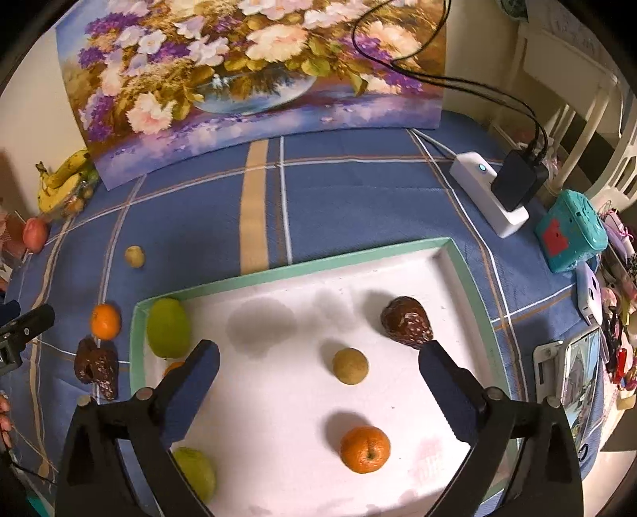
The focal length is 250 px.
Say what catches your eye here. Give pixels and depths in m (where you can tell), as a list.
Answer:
- orange (365, 444): 0.124 m
- tray (303, 267): 0.185 m
- date (406, 323): 0.159 m
- small round fruit (350, 366): 0.154 m
- loose dates (96, 368)

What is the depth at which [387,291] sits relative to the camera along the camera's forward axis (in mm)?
199

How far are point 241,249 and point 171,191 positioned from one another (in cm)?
15.9

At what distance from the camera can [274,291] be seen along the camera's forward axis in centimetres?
20.2

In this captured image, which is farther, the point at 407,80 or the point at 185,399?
the point at 407,80

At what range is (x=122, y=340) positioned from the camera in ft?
0.616

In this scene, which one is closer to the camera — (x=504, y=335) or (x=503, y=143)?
(x=504, y=335)

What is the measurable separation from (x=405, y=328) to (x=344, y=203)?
5.51 inches

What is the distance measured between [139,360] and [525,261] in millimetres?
402

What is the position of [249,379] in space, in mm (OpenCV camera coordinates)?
(-53, 83, 172)

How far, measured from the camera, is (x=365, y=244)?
217mm

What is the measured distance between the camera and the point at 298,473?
137 mm

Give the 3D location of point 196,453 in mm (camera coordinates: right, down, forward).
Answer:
(-90, 134, 127)

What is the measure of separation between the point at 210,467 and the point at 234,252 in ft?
0.625

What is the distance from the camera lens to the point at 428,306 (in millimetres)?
191

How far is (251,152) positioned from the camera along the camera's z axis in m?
0.294

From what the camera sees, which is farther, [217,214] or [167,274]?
[217,214]

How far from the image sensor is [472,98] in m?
0.319
